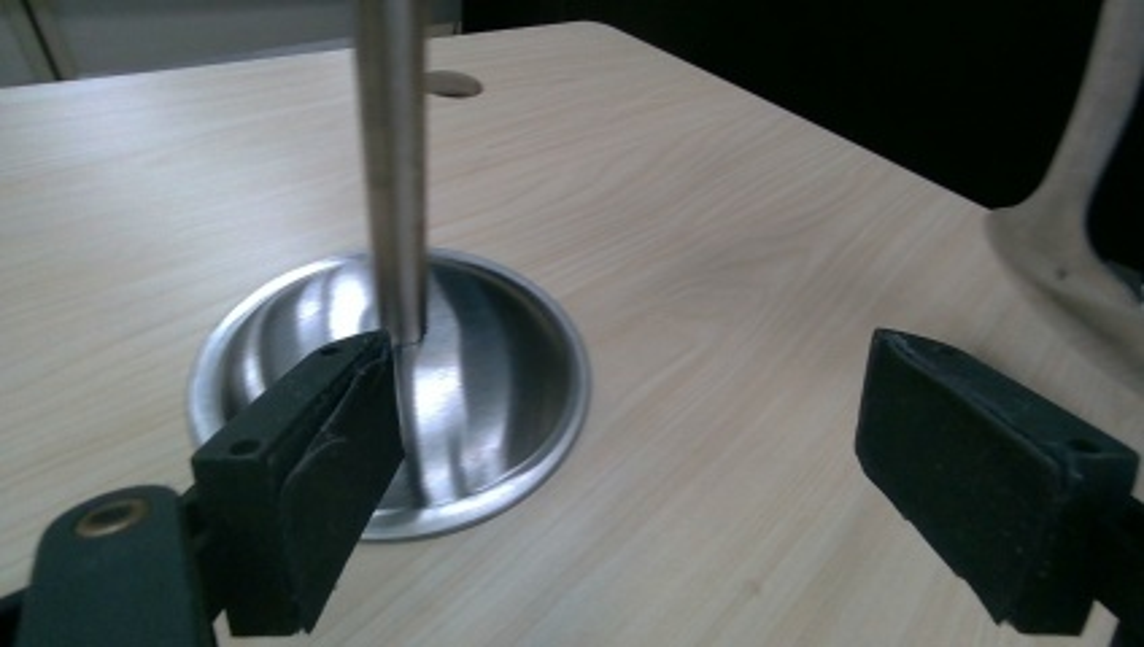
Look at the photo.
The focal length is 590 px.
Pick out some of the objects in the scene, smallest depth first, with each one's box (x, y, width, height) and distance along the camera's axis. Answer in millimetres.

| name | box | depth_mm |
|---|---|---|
| metal rod | [356, 0, 70, 345] | 139 |
| silver metal bowl | [189, 251, 402, 288] | 225 |

